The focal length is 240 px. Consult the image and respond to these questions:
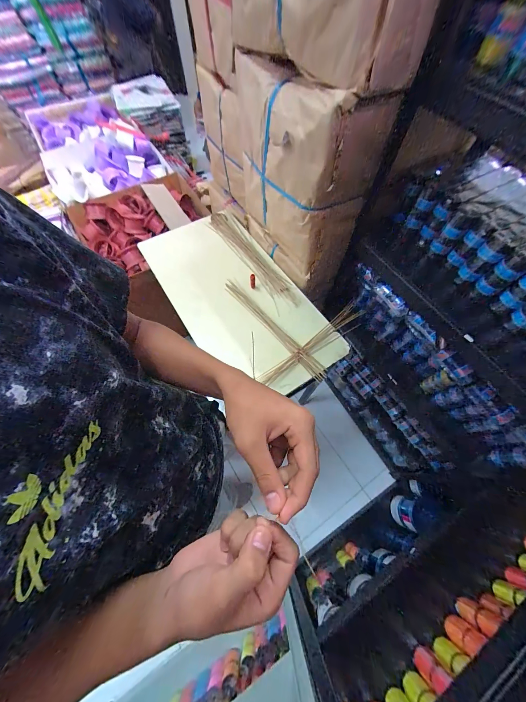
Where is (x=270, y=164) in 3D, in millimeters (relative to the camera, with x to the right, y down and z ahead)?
(19, -479, 623)

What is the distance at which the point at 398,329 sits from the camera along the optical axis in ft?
2.82

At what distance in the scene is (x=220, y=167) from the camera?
1.02m

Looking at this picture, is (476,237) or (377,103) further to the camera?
(476,237)

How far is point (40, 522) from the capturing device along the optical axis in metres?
0.17

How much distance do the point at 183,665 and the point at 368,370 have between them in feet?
4.48

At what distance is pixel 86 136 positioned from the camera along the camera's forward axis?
5.180 ft

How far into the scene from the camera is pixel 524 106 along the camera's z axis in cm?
38.0

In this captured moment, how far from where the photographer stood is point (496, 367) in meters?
0.64

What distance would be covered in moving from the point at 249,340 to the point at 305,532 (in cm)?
100.6

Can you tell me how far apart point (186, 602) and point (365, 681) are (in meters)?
0.76

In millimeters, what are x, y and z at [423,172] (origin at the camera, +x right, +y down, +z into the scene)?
(402, -446, 604)

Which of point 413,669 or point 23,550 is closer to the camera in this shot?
point 23,550

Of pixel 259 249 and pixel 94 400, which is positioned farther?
pixel 259 249

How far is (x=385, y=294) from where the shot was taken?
0.77 m

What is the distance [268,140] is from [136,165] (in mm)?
1386

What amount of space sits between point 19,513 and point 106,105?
2.78m

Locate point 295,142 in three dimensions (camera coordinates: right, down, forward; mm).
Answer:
(70, -444, 514)

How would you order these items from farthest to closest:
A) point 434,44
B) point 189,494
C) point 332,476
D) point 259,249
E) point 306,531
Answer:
1. point 332,476
2. point 306,531
3. point 259,249
4. point 434,44
5. point 189,494

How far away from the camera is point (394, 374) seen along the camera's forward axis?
0.96 meters

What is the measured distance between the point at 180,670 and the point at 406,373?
142.2 centimetres

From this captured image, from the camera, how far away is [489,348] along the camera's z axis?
632 mm

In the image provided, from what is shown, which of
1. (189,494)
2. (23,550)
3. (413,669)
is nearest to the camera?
(23,550)
